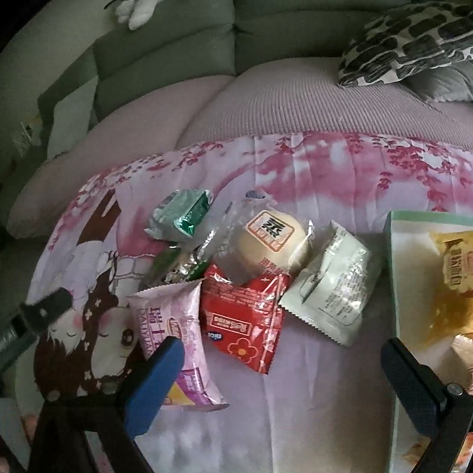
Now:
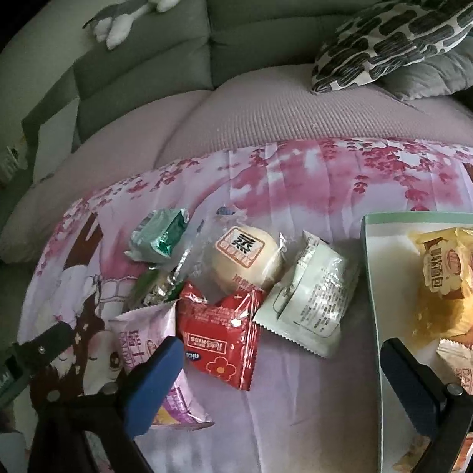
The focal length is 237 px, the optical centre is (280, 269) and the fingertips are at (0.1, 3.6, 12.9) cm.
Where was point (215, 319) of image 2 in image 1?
[241, 300]
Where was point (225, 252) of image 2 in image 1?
[255, 234]
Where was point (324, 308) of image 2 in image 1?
[348, 296]
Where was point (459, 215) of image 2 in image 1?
out of view
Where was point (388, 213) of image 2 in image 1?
[411, 211]
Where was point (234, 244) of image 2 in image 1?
[264, 228]
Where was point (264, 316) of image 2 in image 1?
[290, 300]
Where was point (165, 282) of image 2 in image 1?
[188, 261]
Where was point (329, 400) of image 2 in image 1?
[345, 387]
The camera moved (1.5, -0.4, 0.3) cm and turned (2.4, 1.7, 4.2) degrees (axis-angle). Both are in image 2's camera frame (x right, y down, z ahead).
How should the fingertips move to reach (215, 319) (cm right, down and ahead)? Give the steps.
In image 1: (241, 300)
Lens distortion: too large to triangulate
Depth by eye ≈ 15.3 cm
Right of the camera ≈ -4.4 cm
Down from the camera ≈ 3.4 cm
From the fingertips = (right, down, depth) - fingertips = (-4.4, 3.4, 15.3) - (0.1, 3.6, 12.9) = (-4.5, -0.2, 2.4) cm
If I closed now, would that point be between the fingertips? no
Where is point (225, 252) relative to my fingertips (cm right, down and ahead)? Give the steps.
In image 1: (255, 234)
Lens distortion: small
Corrected for the turn = (255, 234) rotated by (-2.4, -1.7, -4.2) degrees = (246, 246)
Parallax in x = 246 - 225 = 21 px
Pixels from centre = 246 - 280 = -34 px
Depth = (focal length × move right - pixels from centre × move ahead) / parallax = (237 × 1.5 - (-34) × 0.3) / 21 = (355.5 - (-10.2)) / 21 = 365.7 / 21 = 17.4 cm
Right of the camera = (x - centre x) × depth / focal length = (225 - 280) × 17.4 / 237 = -4.0 cm
Down from the camera = (y - centre y) × depth / focal length = (252 - 269) × 17.4 / 237 = -1.2 cm
From the fingertips = (right, down, depth) - fingertips = (-4.0, -1.2, 17.4) - (0.1, 3.6, 12.9) = (-4.1, -4.8, 4.5) cm
If I closed now, would that point be between the fingertips? no
